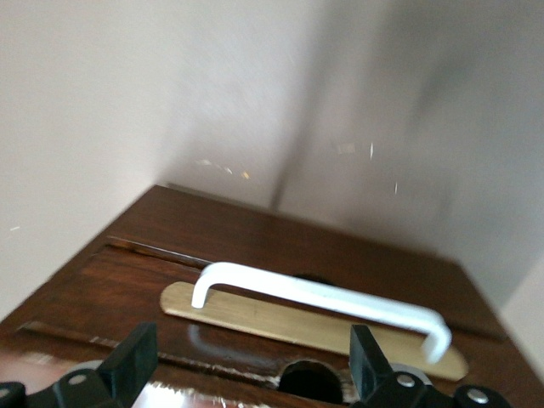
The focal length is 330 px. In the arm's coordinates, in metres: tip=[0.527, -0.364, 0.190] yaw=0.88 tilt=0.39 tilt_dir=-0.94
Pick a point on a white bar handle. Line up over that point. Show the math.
White bar handle: at (397, 314)
Where the gripper would land: (263, 285)
Error right in the picture ~ 0.081 m
Error up in the picture ~ -0.018 m
Picture right, in the arm's axes = (cos(yaw), sin(yaw)) = (cos(0.88), sin(0.88)) = (0.637, 0.771)
Picture up, in the arm's axes = (-sin(yaw), cos(yaw)) = (-0.771, 0.637)
Move = error right * picture right + error up * picture up = 0.081 * (0.637, 0.771) + (-0.018) * (-0.771, 0.637) = (0.065, 0.051) m
Target = tip + move = (0.527, -0.364) + (0.065, 0.051) = (0.592, -0.313) m
Length of the move = sqrt(0.065**2 + 0.051**2) = 0.083 m
Lined up before moving (within 0.02 m)? 0.083 >= 0.02, so no
